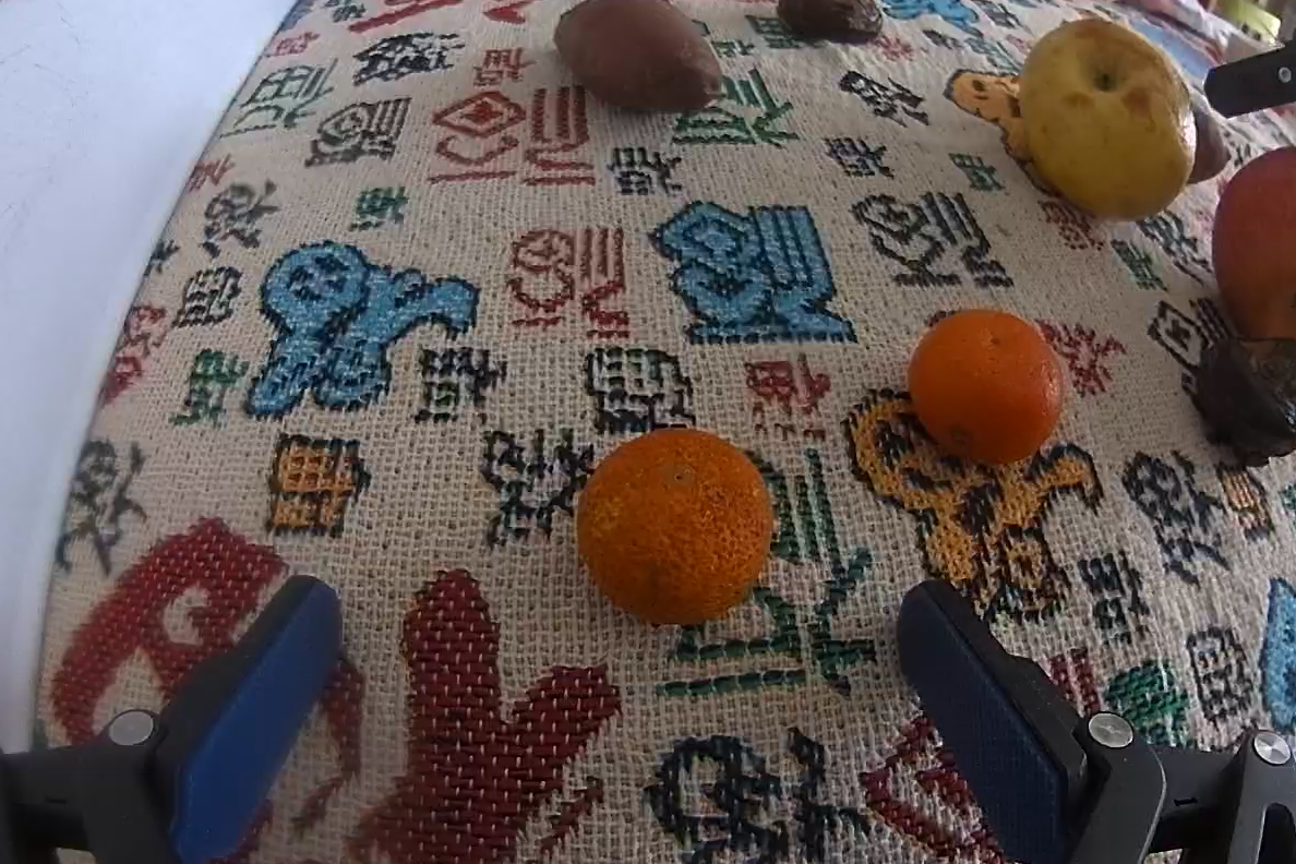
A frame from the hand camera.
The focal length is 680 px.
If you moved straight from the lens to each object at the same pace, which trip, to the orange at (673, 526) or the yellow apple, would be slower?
the yellow apple

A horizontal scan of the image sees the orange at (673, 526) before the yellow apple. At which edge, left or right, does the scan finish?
right

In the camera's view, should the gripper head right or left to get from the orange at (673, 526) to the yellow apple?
right

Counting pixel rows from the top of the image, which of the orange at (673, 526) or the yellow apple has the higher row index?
the orange

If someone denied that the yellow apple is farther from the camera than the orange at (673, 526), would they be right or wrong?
wrong

